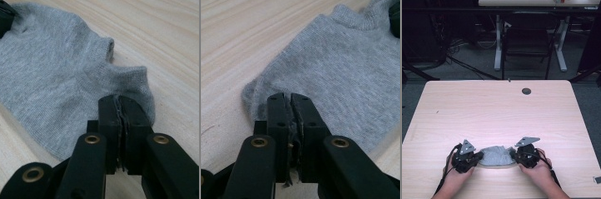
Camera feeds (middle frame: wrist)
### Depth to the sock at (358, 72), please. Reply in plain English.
Looks like 0.135 m.

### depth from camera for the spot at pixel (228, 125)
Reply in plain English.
Close to 0.113 m.

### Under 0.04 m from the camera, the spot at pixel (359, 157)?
no

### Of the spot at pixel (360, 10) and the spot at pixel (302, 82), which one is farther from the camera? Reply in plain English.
The spot at pixel (360, 10) is the more distant one.

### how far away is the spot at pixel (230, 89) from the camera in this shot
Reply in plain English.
Roughly 0.125 m from the viewpoint.

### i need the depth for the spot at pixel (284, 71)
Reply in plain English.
The spot at pixel (284, 71) sits about 0.118 m away.

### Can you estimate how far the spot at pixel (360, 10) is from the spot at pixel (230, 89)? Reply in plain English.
Estimated: 0.137 m.

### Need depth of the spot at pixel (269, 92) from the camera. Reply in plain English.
Around 0.111 m.

